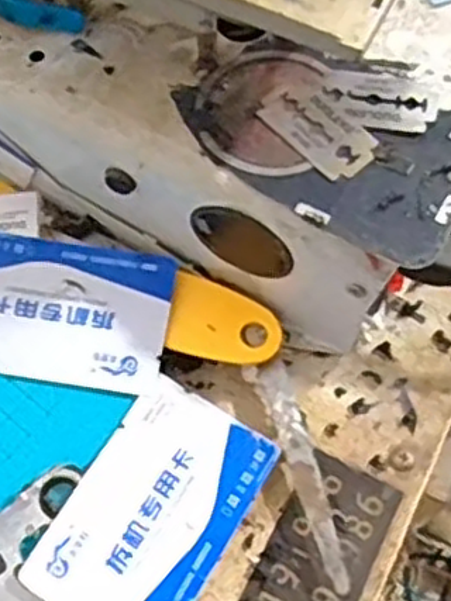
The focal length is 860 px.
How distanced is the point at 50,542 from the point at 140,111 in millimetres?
149

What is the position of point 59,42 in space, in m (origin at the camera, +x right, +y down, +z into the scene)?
(-0.060, -0.094, 0.307)

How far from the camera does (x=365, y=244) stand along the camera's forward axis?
0.892 ft

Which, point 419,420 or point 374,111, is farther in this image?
point 419,420

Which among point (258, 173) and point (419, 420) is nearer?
point (258, 173)

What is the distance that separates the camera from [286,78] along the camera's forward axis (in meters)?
0.30

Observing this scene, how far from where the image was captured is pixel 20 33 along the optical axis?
12.14 inches

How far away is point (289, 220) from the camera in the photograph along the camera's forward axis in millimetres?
280

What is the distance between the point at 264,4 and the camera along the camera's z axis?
0.805ft

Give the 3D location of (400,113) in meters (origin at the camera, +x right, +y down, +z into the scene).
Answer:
(0.059, -0.063, 0.289)

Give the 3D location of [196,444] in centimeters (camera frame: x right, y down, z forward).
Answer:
(-1.0, 5.1, 31.2)

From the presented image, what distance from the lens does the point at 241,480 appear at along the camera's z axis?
310 mm

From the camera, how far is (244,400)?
1.093 feet

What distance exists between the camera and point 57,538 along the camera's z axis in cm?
29.1

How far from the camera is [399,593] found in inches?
50.97

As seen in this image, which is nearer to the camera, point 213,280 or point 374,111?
point 374,111

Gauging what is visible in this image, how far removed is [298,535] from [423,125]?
15.0 centimetres

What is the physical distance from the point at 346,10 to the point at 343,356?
0.14 m

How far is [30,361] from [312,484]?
11.2 cm

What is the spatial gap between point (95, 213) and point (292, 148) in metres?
0.09

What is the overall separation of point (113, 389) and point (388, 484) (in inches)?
4.16
